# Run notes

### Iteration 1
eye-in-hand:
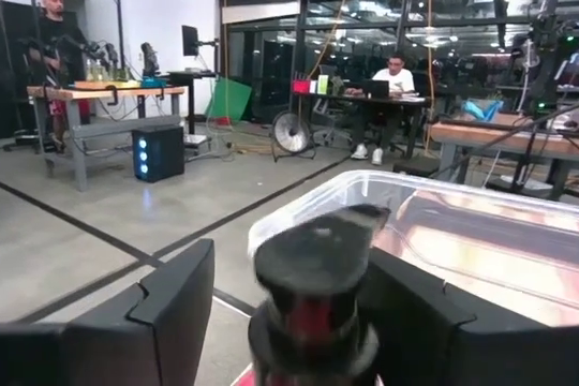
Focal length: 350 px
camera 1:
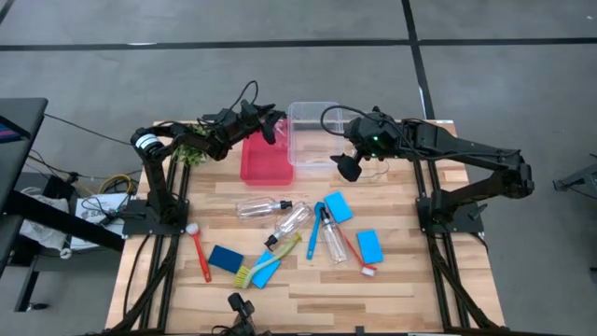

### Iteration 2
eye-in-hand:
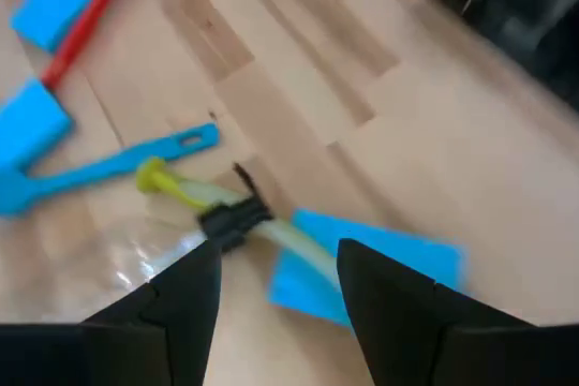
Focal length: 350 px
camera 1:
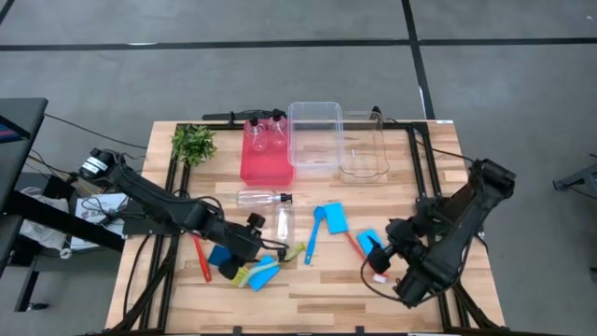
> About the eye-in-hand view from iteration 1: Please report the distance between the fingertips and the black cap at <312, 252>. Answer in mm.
about 39 mm
